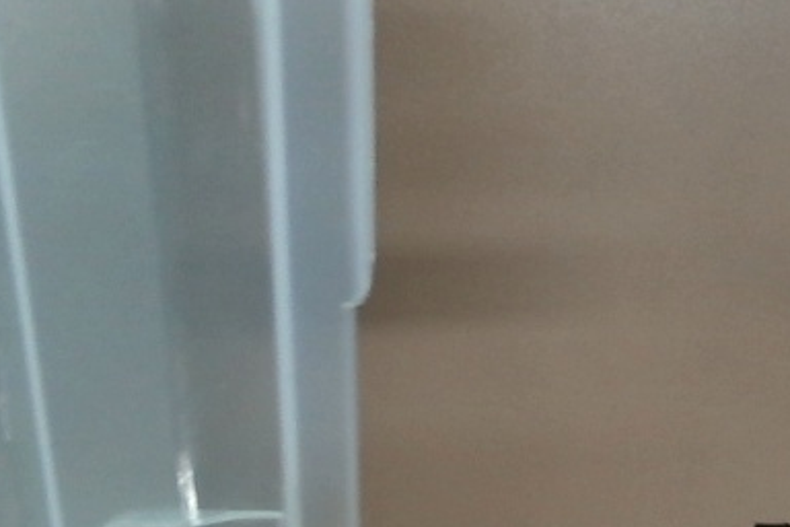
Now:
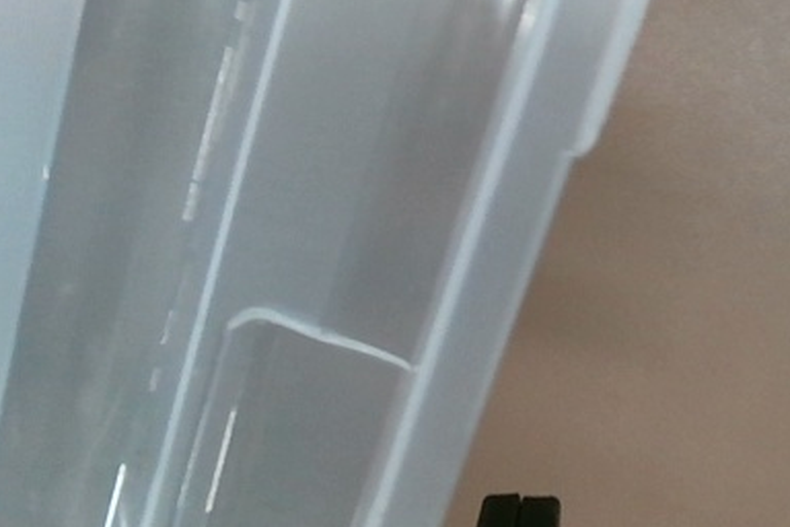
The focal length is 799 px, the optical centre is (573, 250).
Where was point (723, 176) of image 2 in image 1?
[547, 159]
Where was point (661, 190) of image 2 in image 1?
[494, 191]
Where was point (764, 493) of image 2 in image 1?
[680, 423]
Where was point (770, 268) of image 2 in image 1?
[619, 228]
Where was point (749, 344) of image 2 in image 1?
[623, 301]
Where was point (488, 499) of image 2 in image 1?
on the gripper
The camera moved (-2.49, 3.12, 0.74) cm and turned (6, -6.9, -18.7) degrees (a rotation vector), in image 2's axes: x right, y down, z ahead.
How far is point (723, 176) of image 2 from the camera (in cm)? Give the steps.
Same point in image 1: (547, 159)
Lens distortion: small
With the camera's turn undone = (547, 159) rotated by (-6, 6.9, 18.7) degrees = (659, 254)
Disparity in y = 254 - 176 = 78 px
Pixels from centre = 254 - 250 = 4 px
Depth = (focal length * move down - pixels from centre * move ahead) / disparity = (799 * 3.12 - 4 * 0.74) / 78 = (2492.88 - 2.96) / 78 = 2489.92 / 78 = 31.9 cm
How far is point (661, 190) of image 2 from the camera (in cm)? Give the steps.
Same point in image 1: (494, 191)
Lens distortion: small
With the camera's turn undone = (494, 191) rotated by (-6, 6.9, 18.7) degrees = (598, 267)
Disparity in y = 267 - 190 = 77 px
Pixels from centre = 267 - 250 = 17 px
Depth = (focal length * move down - pixels from centre * move ahead) / disparity = (799 * 3.12 - 17 * 0.74) / 77 = (2492.88 - 12.58) / 77 = 2480.3 / 77 = 32.2 cm
